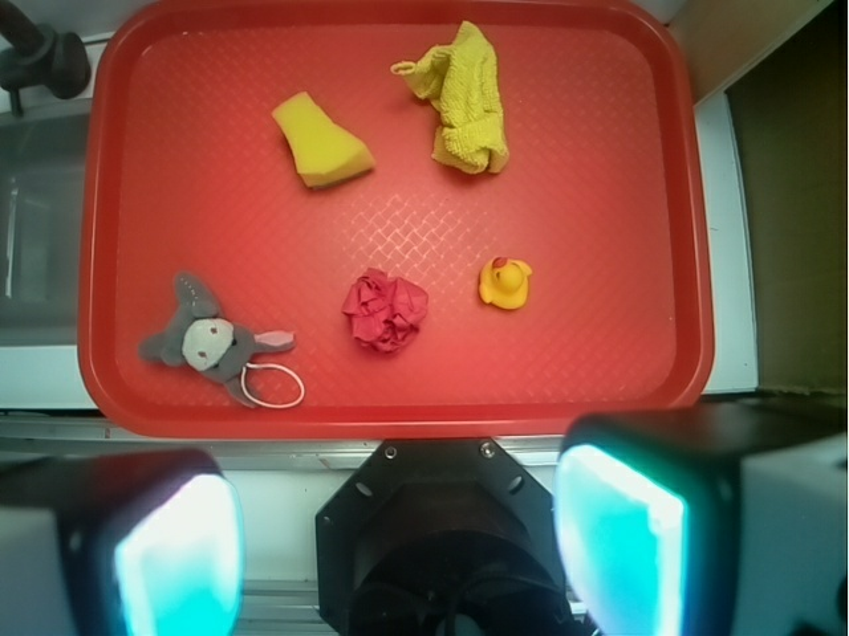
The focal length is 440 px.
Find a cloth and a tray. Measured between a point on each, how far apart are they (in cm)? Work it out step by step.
Cloth: pixel (468, 98), depth: about 25.4 cm
Tray: pixel (597, 200), depth: about 29.7 cm
Offset across the image: about 10.7 cm
Depth offset = 29.7 - 25.4 = 4.3 cm
Straight-line distance = sqrt(offset across the image^2 + depth offset^2) = sqrt(10.7^2 + 4.3^2) = 11.5 cm
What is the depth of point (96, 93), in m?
0.285
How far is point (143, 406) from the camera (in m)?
0.282
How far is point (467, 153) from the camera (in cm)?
25.8
